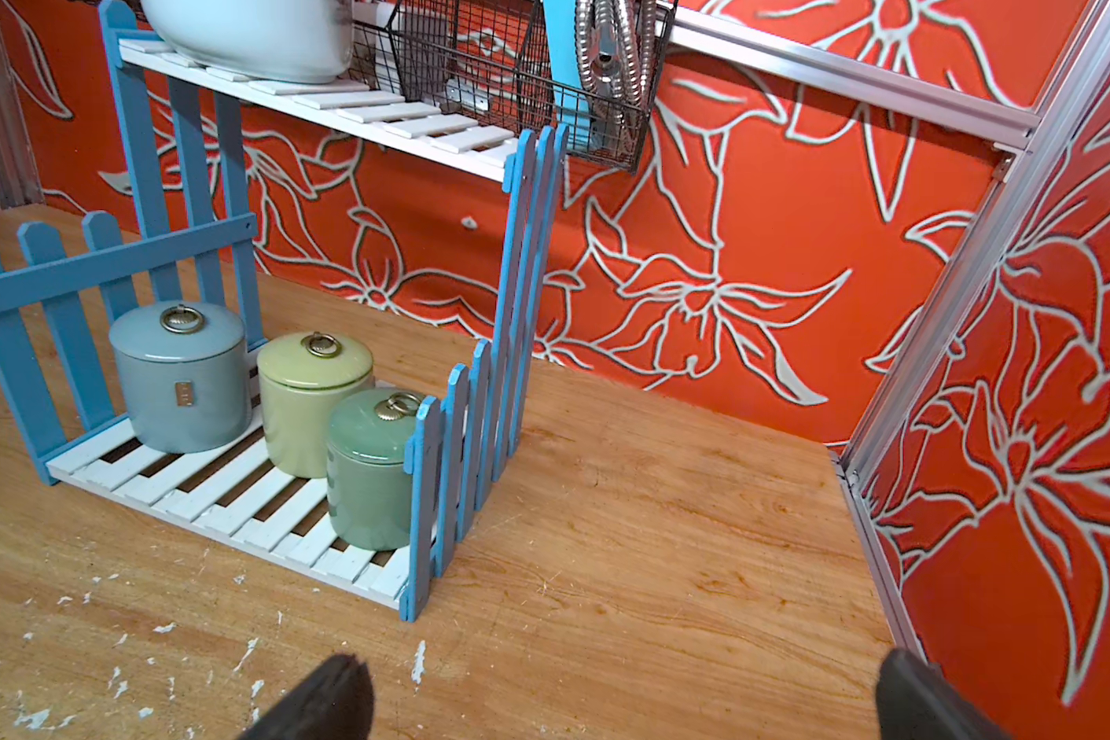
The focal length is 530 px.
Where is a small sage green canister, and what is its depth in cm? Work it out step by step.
Pixel: (369, 469)
Opposite edges: (362, 548), (377, 388)
Size in pixels = √((377 - 362)² + (548 - 388)²) = 161 px
Real size ≈ 10.9 cm
Distance from the camera = focal length · real size / size in pixels = 530 · 10.9 / 161 = 35.9 cm
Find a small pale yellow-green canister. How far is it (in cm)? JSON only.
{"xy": [312, 402], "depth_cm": 38.9}
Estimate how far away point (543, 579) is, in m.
0.427
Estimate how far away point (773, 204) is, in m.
0.612
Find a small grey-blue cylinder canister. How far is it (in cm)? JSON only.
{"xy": [182, 377], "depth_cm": 37.8}
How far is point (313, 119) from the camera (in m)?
0.344
